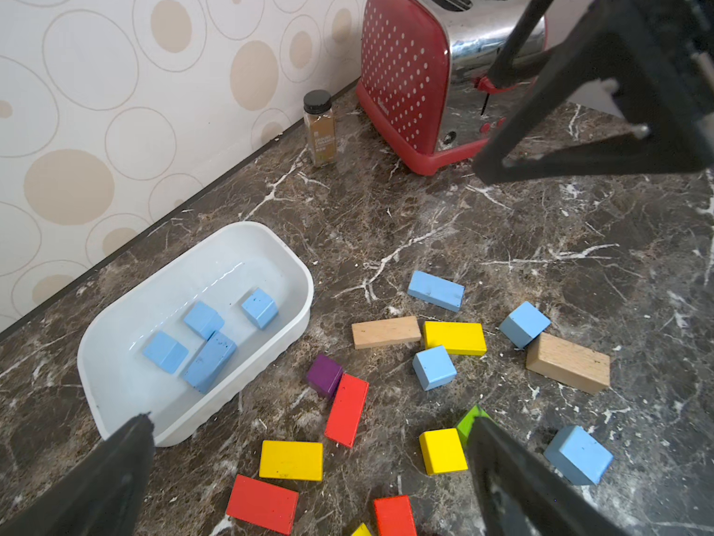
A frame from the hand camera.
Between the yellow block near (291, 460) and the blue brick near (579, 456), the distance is 249mm.
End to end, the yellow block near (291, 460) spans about 60mm.
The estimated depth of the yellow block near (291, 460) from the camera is 301mm.
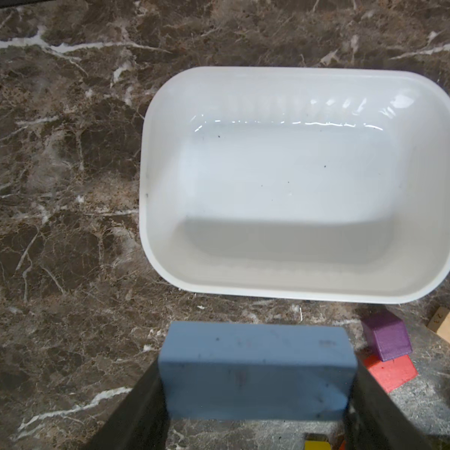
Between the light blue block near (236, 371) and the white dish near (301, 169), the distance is 205mm.
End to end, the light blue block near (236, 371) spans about 62mm.
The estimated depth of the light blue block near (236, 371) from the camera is 78mm.
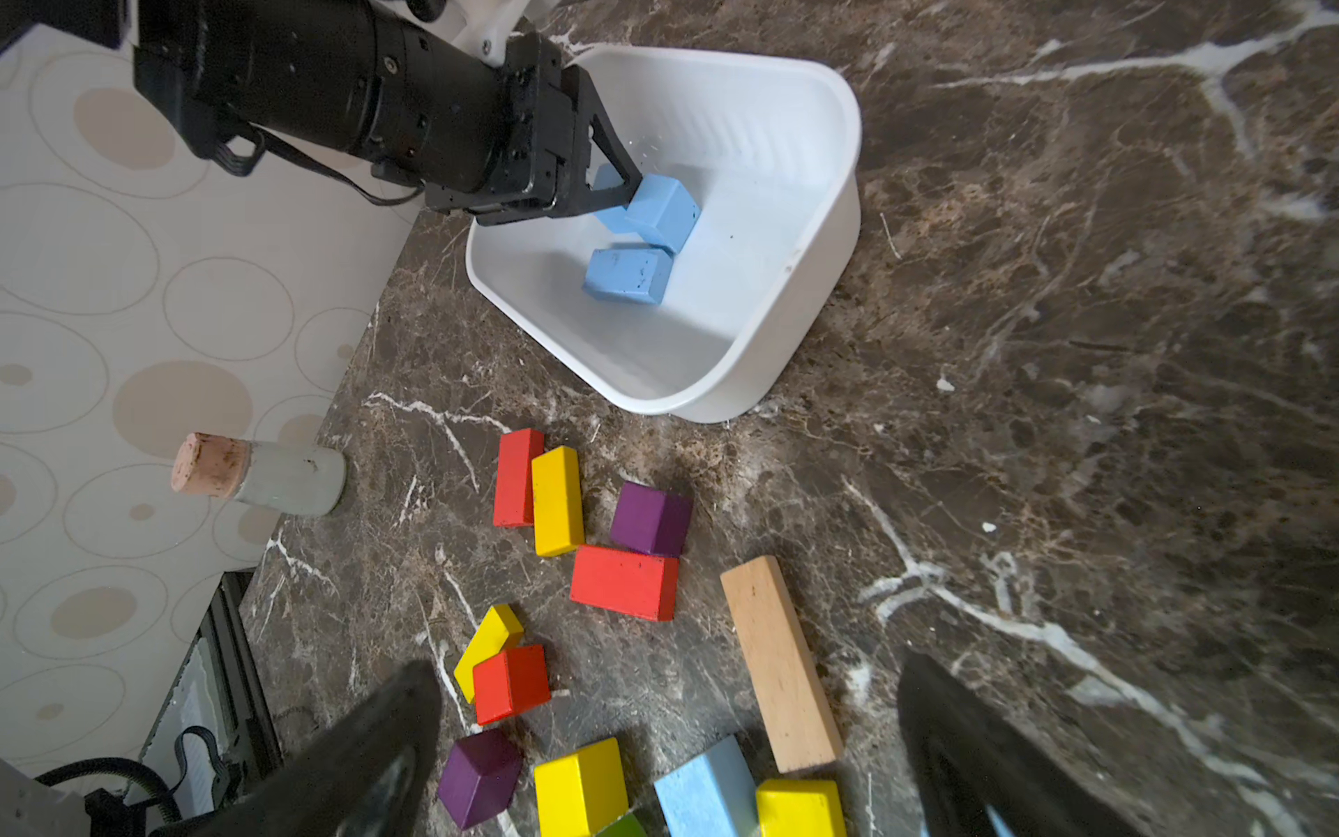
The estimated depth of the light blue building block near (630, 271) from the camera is 301mm.
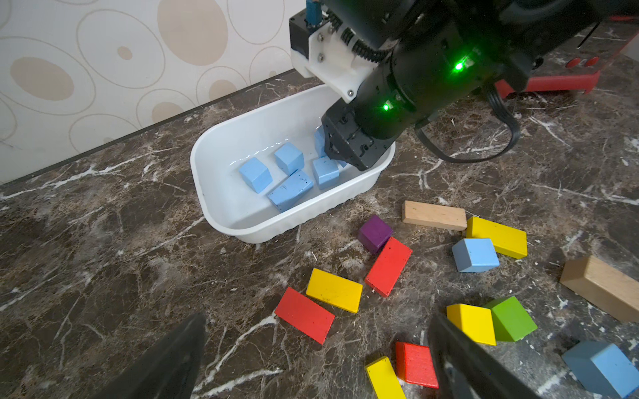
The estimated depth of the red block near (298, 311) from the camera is 242mm.
